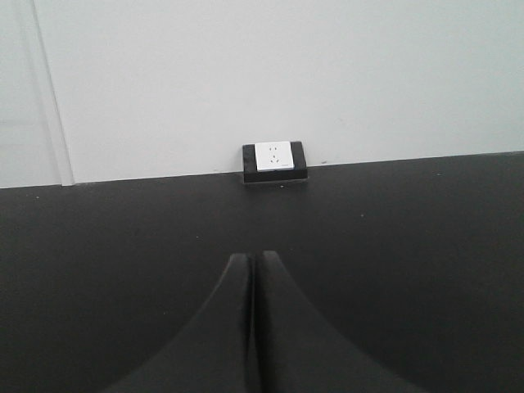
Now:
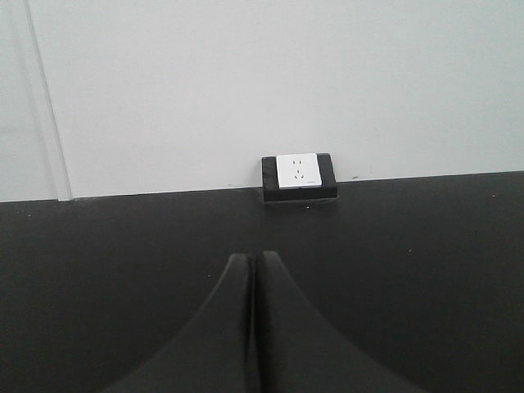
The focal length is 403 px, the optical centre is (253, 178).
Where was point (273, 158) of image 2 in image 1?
[252, 145]
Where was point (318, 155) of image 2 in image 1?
[292, 142]
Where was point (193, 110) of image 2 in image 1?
[182, 104]
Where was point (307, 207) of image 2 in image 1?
[281, 186]
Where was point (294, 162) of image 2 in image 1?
[270, 149]
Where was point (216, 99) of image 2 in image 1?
[202, 94]
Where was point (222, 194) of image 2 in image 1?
[208, 178]
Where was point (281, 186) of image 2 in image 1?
[259, 169]
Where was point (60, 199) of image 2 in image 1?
[63, 184]
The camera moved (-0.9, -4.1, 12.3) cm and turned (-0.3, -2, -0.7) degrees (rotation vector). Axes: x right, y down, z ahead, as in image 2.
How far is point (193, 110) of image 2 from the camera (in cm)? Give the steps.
Match in image 1: (182, 104)
Lens distortion: small
Without the rotation = (182, 104) rotated by (0.3, 2, 0.7) degrees = (197, 101)
Disparity in y = 101 − 110 = -9 px, too small to triangulate
Estimated depth ≈ 82.1 cm
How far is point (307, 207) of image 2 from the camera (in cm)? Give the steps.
Match in image 1: (281, 186)
Lens distortion: small
Without the rotation = (281, 186) rotated by (0.3, 2, 0.7) degrees = (295, 184)
Disparity in y = 184 − 207 = -23 px
Pixels from centre = 184 − 178 = 6 px
Depth = (focal length × move down − pixels from centre × move ahead) / disparity = (403 × (-4.1) − 6 × 12.3) / (-23) = (-1652.3 − 73.8) / (-23) = -1726.1 / (-23) = 75.0 cm
